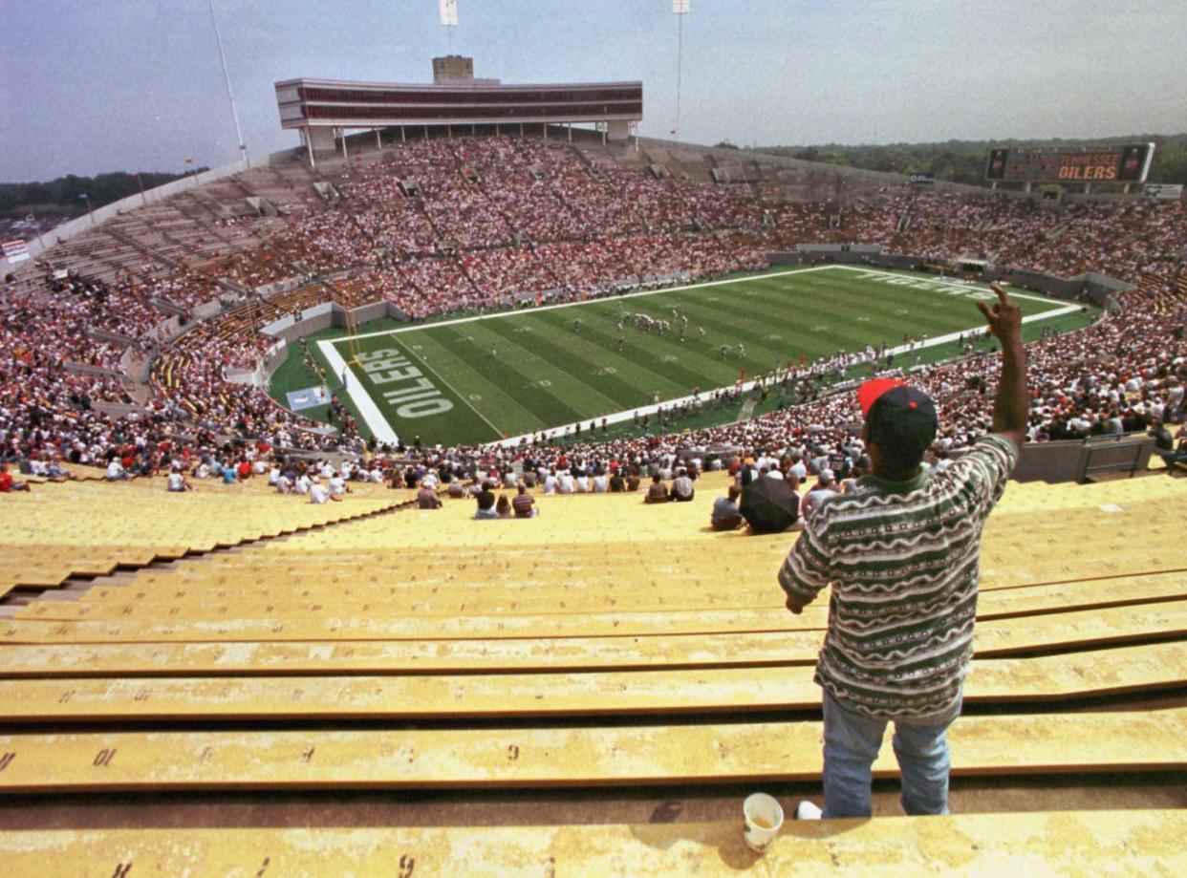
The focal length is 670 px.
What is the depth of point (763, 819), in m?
2.076
